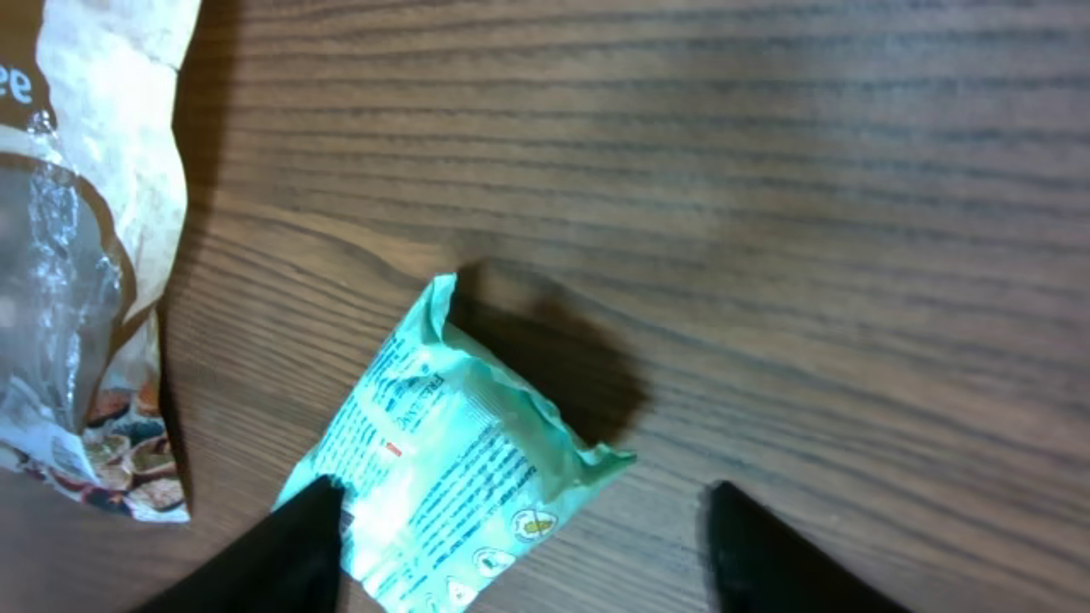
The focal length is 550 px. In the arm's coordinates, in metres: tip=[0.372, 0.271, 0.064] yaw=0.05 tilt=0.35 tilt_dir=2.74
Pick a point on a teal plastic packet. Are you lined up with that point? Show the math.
Teal plastic packet: pixel (460, 462)
Spot straight below the gripper: (617, 363)
Error right in the picture ~ -0.035 m
Error up in the picture ~ -0.021 m
Picture right, in the arm's axes = (cos(yaw), sin(yaw)) = (cos(0.05), sin(0.05)) = (0.999, 0.050)
Picture up, in the arm's axes = (-sin(yaw), cos(yaw)) = (-0.050, 0.999)
Move = error right * picture right + error up * picture up = -0.035 * (0.999, 0.050) + (-0.021) * (-0.050, 0.999) = (-0.034, -0.023) m
Goal = tip + move = (0.372, 0.271) + (-0.034, -0.023) = (0.338, 0.248) m
Distance to move = sqrt((-0.034)**2 + (-0.023)**2) = 0.041 m
Lined up (within 0.02 m)? 0.041 >= 0.02, so no
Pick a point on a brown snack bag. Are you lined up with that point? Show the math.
Brown snack bag: pixel (92, 181)
Spot straight below the gripper: (617, 363)
Error right in the picture ~ -0.168 m
Error up in the picture ~ 0.048 m
Picture right, in the arm's axes = (cos(yaw), sin(yaw)) = (cos(0.05), sin(0.05)) = (0.999, 0.050)
Picture up, in the arm's axes = (-sin(yaw), cos(yaw)) = (-0.050, 0.999)
Move = error right * picture right + error up * picture up = -0.168 * (0.999, 0.050) + 0.048 * (-0.050, 0.999) = (-0.170, 0.040) m
Goal = tip + move = (0.372, 0.271) + (-0.170, 0.040) = (0.202, 0.311) m
Distance to move = sqrt((-0.170)**2 + 0.040**2) = 0.175 m
Lined up (within 0.02 m)? 0.175 >= 0.02, so no
